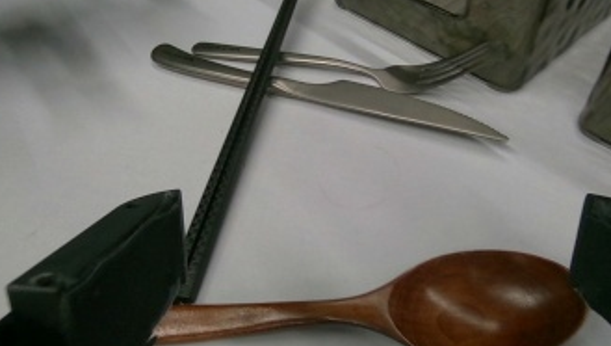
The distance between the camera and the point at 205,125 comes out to 235 millimetres.
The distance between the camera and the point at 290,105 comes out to 233 millimetres.
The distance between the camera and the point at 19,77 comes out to 302 millimetres.
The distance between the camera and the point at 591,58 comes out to 213 millimetres.
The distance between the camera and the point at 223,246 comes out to 184 millimetres.
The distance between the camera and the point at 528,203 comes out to 166 millimetres.
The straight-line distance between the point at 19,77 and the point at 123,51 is 75 millimetres.
